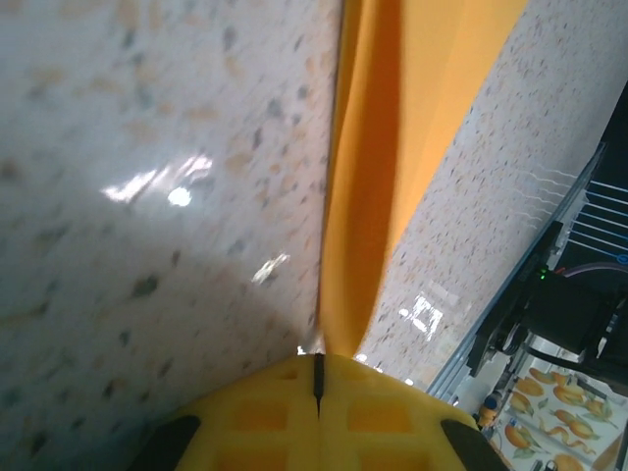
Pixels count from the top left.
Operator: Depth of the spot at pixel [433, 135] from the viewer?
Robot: 9.6 centimetres
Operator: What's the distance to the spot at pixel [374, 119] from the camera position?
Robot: 6.8 centimetres
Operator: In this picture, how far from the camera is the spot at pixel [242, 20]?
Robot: 4.6 centimetres
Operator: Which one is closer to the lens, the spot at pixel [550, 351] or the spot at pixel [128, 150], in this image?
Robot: The spot at pixel [128, 150]
